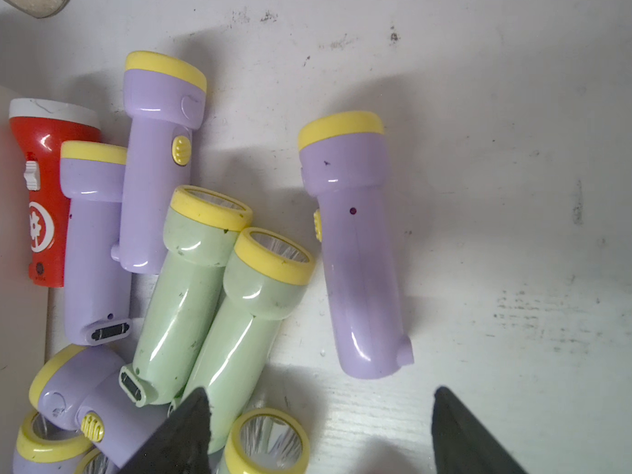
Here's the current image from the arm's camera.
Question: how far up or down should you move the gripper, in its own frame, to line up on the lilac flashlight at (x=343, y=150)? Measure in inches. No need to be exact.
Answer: up by 2

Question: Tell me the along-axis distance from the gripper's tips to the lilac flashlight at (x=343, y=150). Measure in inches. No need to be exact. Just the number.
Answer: 3

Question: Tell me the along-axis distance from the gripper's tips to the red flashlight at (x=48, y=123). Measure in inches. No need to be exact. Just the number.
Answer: 5

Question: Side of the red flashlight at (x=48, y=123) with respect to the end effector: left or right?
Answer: left

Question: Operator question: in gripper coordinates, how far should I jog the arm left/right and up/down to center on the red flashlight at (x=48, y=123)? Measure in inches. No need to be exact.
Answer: left by 7 and up by 2

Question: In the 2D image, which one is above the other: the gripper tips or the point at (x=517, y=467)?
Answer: the gripper tips

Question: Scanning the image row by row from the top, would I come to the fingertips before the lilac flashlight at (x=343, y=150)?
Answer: no

